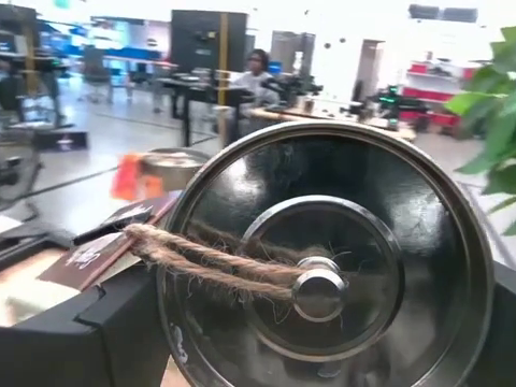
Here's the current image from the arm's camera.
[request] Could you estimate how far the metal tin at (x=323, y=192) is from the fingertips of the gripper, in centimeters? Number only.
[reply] 3.0
